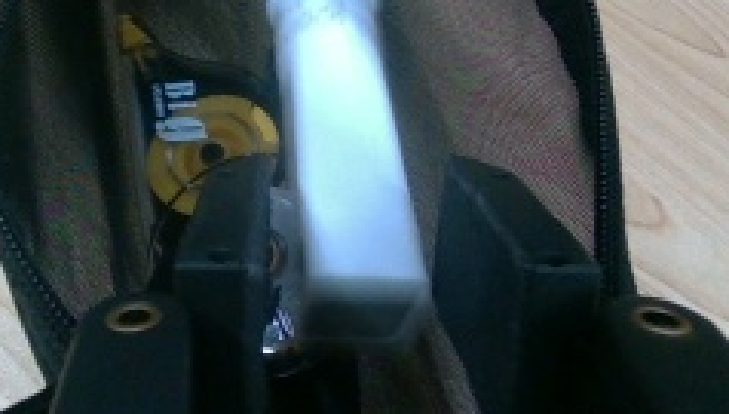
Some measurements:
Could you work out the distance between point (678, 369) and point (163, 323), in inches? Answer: 2.0 in
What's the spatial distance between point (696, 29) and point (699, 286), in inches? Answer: 3.4 in
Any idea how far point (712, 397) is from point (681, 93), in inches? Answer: 6.5 in
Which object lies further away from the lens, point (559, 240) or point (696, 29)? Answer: Point (696, 29)
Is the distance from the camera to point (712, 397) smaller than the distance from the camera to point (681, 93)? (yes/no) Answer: Yes
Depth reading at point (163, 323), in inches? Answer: 2.7 in
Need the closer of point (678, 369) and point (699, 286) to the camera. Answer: Point (678, 369)
